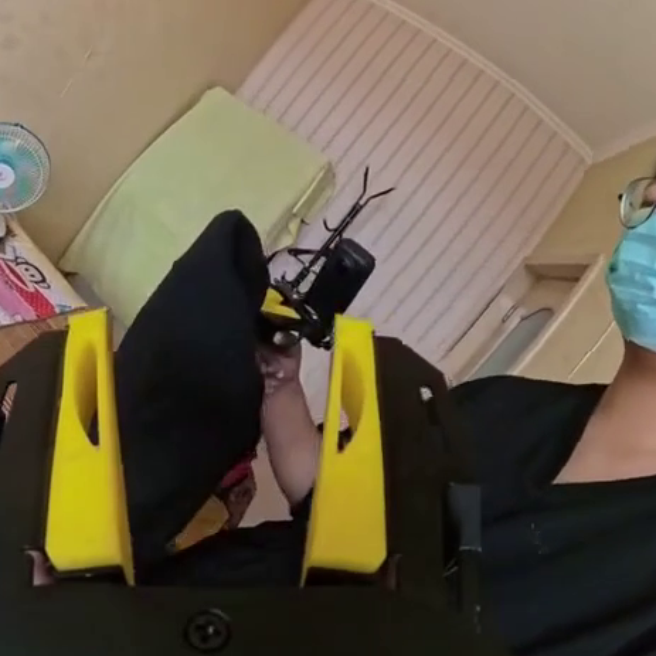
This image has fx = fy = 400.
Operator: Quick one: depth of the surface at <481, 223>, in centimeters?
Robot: 271.0 cm
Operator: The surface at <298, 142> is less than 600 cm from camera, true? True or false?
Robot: True
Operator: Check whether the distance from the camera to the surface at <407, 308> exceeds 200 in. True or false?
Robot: False
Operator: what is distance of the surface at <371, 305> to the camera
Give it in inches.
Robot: 112.0 in
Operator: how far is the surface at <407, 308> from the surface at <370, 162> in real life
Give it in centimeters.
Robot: 104.2 cm
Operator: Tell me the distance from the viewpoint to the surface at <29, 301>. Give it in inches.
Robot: 46.4 in
